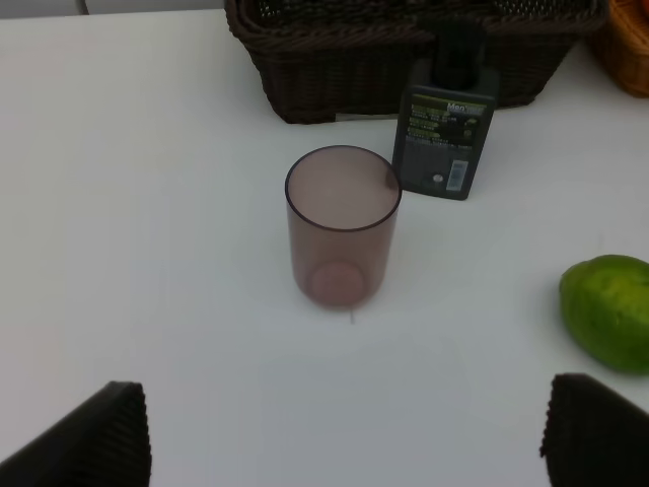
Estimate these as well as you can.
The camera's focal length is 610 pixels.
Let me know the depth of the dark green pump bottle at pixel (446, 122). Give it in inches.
16.7 inches
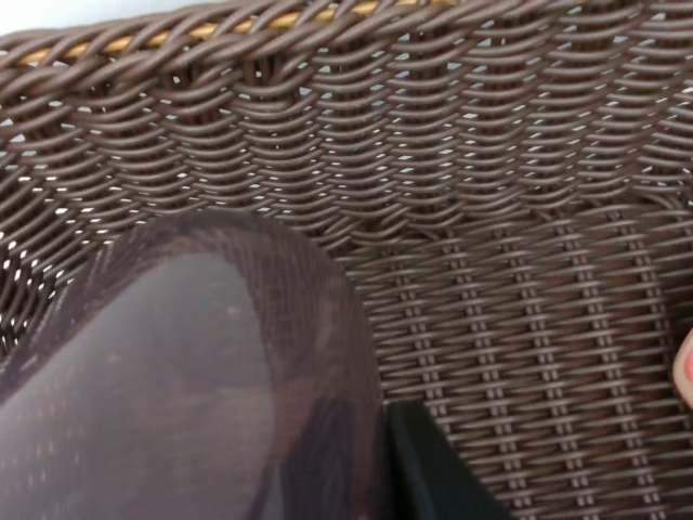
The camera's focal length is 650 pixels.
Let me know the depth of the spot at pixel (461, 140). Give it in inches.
8.2 inches
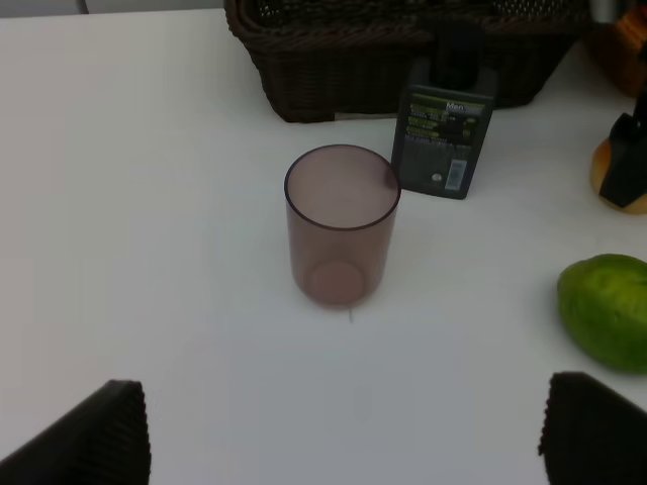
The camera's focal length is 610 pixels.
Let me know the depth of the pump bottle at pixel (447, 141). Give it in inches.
17.2 inches
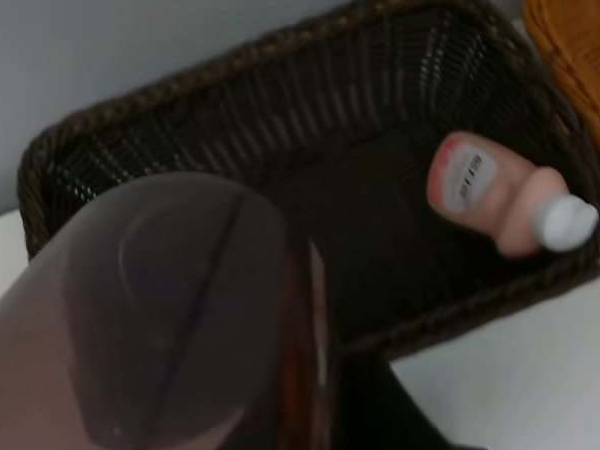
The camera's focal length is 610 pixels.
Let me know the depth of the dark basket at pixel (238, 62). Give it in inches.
14.4 inches
